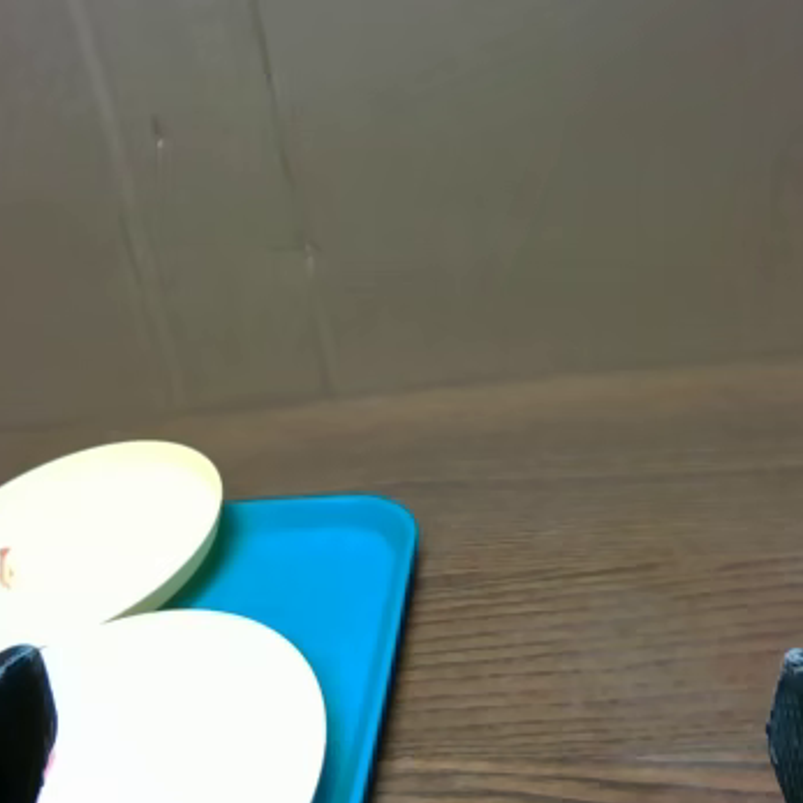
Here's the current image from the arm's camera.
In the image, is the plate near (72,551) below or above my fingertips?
The plate near (72,551) appears above the fingertips in the image.

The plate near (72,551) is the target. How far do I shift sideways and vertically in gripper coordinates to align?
You'd move 0.211 meters left and 0.201 meters down.

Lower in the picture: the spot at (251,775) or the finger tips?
In the picture, the spot at (251,775) appears lower than the finger tips.

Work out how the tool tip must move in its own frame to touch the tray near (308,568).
Shift 0.058 meters left, 0.187 meters down and 0.282 meters forward.

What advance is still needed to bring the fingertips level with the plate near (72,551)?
Something like 0.315 meters.

